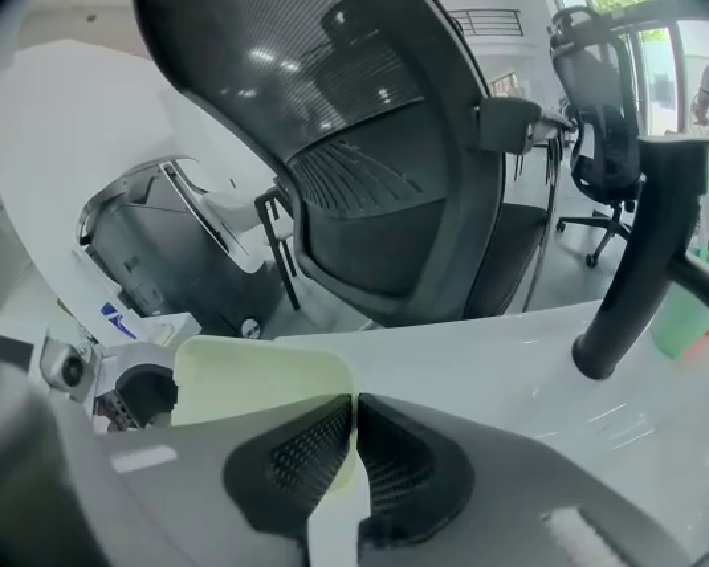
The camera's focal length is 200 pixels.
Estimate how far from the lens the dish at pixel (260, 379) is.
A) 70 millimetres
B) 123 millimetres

B

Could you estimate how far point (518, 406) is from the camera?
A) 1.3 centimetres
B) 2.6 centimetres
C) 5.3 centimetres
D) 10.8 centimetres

D

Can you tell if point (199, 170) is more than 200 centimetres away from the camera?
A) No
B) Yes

A

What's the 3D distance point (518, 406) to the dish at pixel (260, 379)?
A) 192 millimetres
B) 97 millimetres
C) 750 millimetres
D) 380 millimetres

A

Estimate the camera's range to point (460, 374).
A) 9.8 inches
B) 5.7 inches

B

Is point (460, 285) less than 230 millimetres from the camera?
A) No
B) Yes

B

